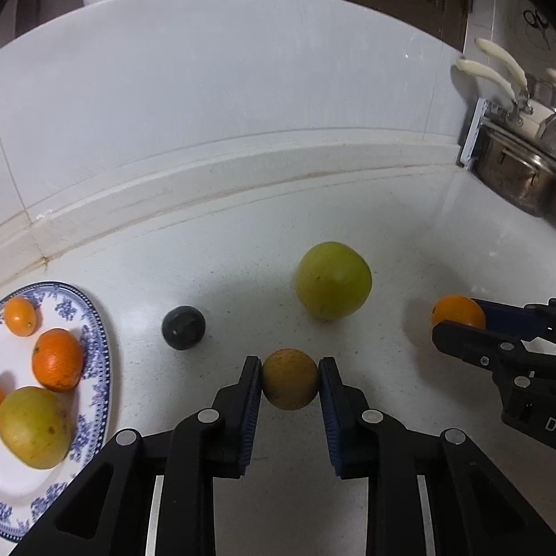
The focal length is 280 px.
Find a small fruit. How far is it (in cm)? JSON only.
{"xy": [289, 378], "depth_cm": 10.5}
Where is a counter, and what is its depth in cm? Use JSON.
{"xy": [405, 223], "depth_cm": 28.0}
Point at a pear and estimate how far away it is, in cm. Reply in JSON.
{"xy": [332, 280], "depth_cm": 16.1}
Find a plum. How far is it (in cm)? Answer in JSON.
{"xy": [184, 328], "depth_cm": 15.4}
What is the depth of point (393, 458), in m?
0.058
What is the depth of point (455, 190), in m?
0.371
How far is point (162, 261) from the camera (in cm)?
22.1
